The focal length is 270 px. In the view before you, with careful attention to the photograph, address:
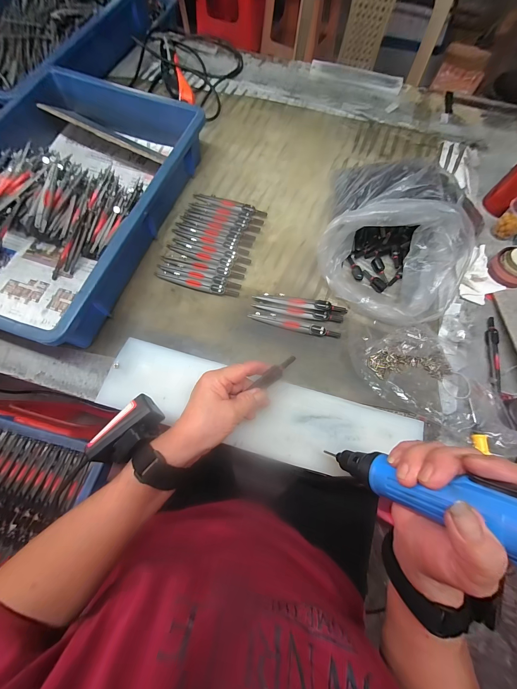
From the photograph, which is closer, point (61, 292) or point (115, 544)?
point (115, 544)

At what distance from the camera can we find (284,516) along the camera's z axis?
42.1 cm

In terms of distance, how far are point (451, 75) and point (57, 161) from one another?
2.21m

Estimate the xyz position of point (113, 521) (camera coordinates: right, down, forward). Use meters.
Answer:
(-0.126, 0.154, 0.232)

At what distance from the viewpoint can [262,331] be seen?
38.2 centimetres

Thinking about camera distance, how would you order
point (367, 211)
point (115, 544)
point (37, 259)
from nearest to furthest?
point (115, 544), point (367, 211), point (37, 259)

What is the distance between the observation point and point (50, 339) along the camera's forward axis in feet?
0.97

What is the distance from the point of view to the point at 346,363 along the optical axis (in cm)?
35.9

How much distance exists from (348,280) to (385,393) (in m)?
0.18

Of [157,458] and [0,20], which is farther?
[0,20]

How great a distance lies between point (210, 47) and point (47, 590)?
0.94 m

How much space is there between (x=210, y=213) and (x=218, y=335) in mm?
219

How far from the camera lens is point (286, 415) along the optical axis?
1.080ft

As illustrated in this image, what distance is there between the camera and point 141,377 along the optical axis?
13.60 inches

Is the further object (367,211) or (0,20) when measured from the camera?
(0,20)

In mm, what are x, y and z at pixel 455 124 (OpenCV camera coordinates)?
(406, -452, 548)

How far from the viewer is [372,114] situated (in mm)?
544

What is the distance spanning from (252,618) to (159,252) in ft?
1.46

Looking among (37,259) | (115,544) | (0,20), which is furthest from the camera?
(0,20)

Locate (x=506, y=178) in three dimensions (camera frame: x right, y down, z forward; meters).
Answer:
(0.409, -0.273, 0.440)

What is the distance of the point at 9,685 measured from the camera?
0.15 meters

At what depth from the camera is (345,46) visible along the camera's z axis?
0.80m

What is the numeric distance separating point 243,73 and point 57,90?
36.5cm
